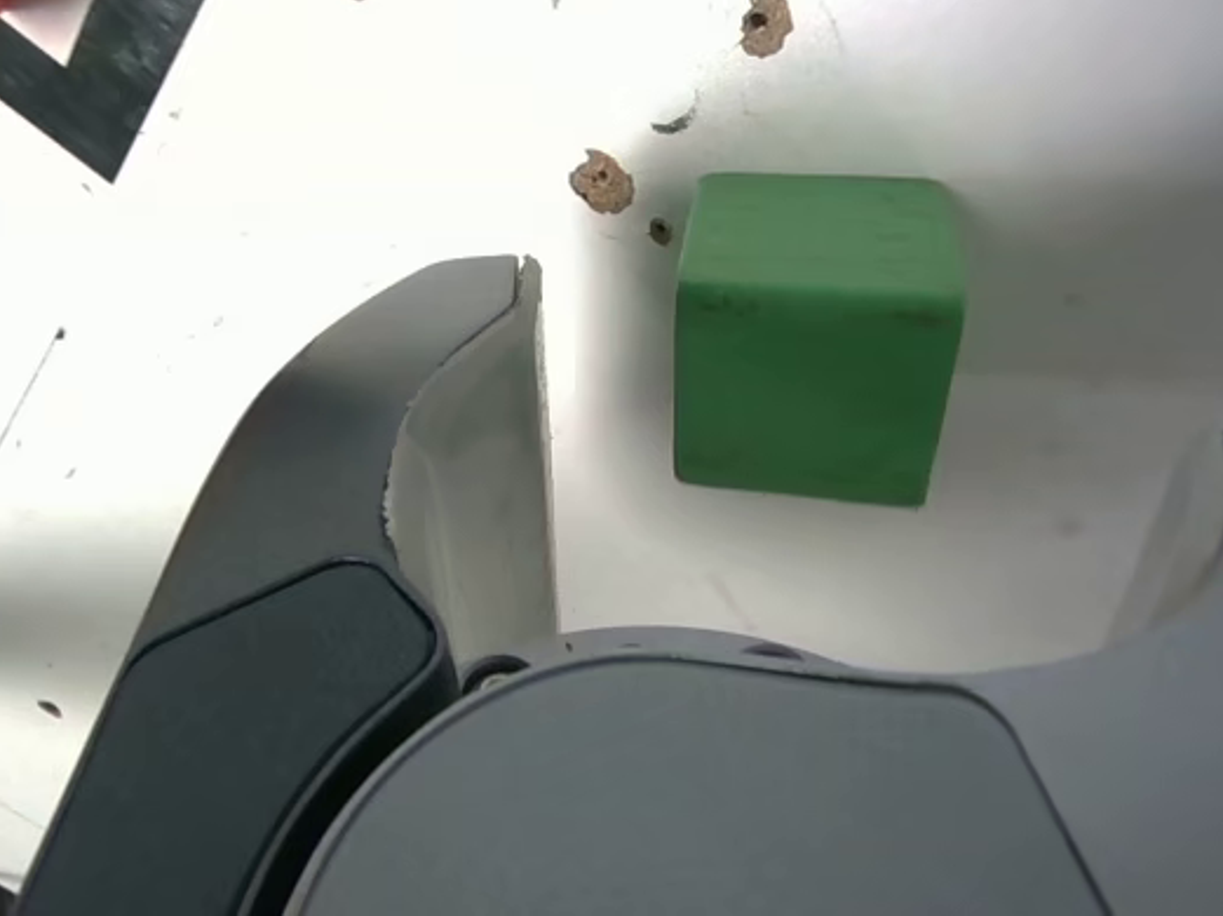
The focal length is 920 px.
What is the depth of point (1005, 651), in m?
0.212
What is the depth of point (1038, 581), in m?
0.198
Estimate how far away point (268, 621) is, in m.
0.070
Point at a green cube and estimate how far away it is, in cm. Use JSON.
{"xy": [820, 332], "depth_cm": 13.2}
